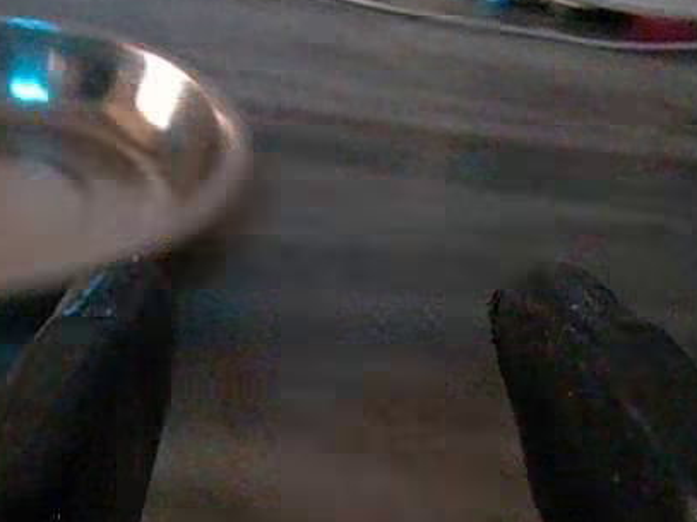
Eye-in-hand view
* **the spot at pixel (84, 103) z-depth:** 9 in
* **the spot at pixel (370, 445) camera distance:** 6 in
* **the spot at pixel (370, 445)–the spot at pixel (649, 278) distance:** 5 in
